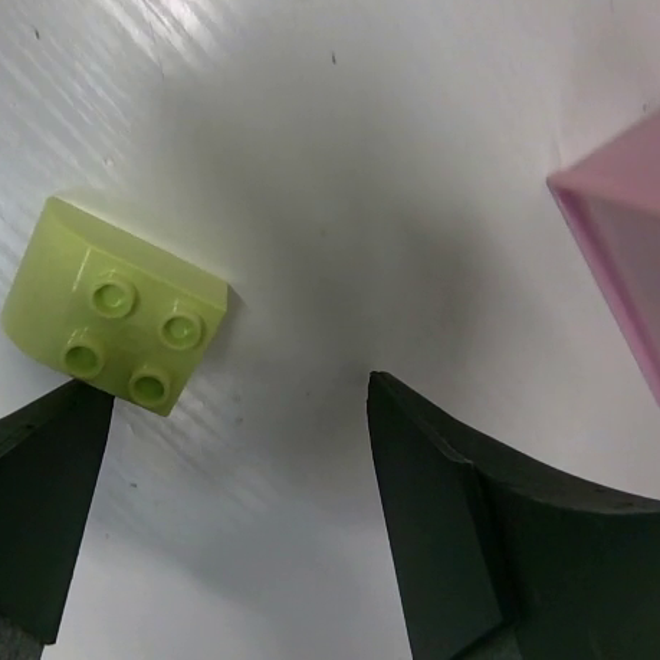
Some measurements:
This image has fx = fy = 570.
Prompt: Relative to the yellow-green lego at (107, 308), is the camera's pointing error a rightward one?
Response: Yes

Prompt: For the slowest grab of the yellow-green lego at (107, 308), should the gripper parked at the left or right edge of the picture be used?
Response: Right

